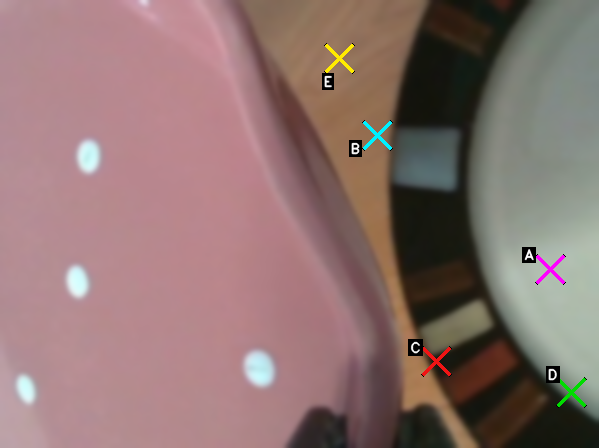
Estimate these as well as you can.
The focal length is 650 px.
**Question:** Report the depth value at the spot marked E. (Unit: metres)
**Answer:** 0.335 meters

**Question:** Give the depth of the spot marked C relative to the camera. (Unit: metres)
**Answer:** 0.235 meters

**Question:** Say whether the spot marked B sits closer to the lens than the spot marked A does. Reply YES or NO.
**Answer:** NO

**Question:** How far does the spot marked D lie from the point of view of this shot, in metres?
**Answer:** 0.200 meters

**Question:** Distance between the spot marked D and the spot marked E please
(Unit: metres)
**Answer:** 0.206 meters

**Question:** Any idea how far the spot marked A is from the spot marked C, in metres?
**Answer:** 0.055 meters

